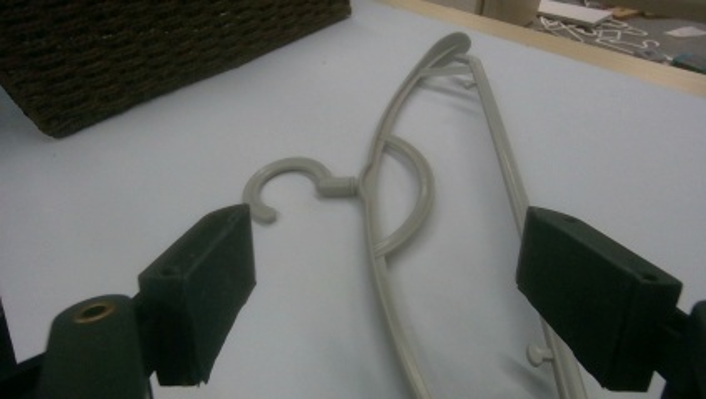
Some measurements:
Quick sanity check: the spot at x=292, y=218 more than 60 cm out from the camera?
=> No
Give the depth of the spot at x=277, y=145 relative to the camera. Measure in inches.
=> Somewhere near 12.0 in.
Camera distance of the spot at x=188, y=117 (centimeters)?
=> Roughly 34.2 cm.
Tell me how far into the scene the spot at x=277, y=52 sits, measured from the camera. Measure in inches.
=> Around 16.8 in.
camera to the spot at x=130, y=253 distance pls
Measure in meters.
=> 0.235 m or so.
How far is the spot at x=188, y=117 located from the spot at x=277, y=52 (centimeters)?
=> They're about 14.4 cm apart.
